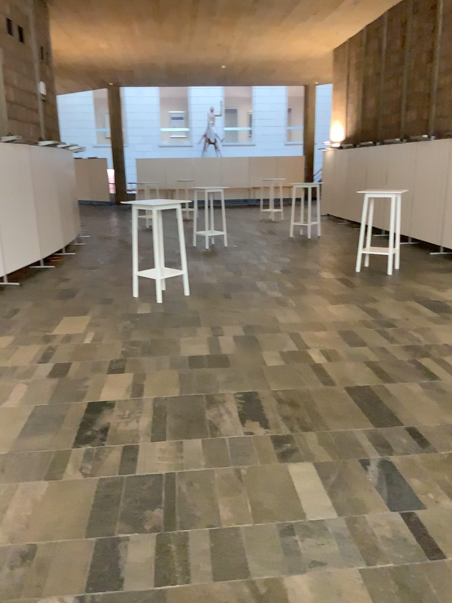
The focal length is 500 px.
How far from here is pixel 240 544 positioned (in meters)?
2.16

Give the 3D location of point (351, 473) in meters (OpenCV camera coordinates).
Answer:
(0.66, 0.94, 2.63)

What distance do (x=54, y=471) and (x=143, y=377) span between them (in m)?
1.28

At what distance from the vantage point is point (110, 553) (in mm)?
2115

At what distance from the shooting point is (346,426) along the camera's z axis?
310 centimetres

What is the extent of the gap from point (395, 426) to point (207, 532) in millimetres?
1443

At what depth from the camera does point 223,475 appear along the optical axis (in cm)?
263

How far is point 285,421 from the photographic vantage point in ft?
10.4

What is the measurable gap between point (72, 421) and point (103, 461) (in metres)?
0.54

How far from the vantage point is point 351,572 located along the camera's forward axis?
199cm

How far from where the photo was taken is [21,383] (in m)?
3.76

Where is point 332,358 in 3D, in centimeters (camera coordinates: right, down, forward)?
(89, 53, 419)

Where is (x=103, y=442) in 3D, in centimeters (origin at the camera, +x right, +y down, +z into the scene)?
(-72, 87, 295)

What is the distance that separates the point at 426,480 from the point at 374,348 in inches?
74.8

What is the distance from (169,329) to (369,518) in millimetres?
2978

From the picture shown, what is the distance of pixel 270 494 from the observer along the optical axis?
2475 mm

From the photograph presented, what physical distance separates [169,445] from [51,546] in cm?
90

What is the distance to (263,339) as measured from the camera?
4.65 meters
